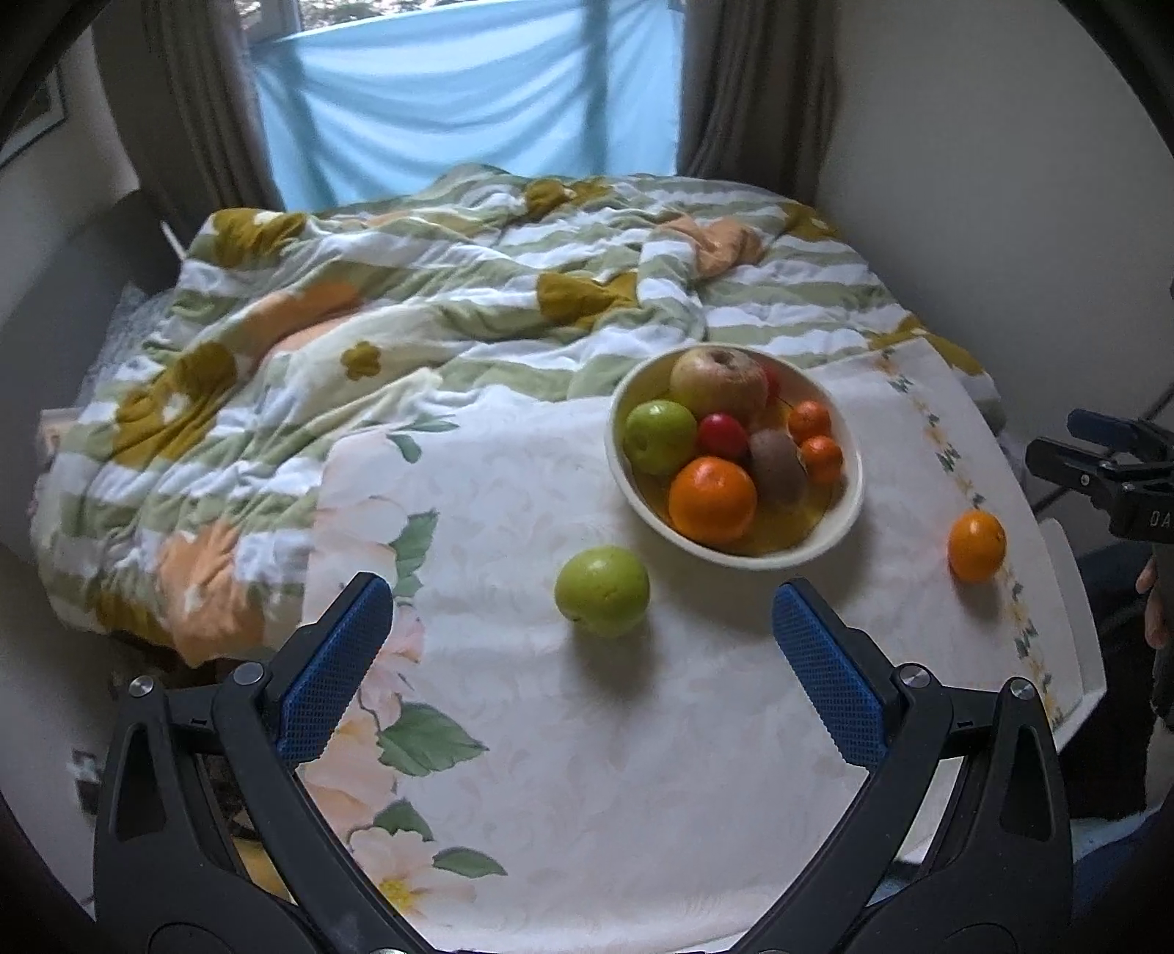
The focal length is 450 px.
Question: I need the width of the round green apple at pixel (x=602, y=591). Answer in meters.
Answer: Around 0.053 m.

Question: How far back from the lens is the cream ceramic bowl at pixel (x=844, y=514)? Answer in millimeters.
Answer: Around 276 mm.

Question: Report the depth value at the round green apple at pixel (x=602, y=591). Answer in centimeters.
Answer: Around 23.3 cm.

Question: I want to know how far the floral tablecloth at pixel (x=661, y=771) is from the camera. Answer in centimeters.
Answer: Around 21.2 cm.

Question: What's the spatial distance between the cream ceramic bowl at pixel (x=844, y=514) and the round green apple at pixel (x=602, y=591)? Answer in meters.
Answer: Around 0.180 m.

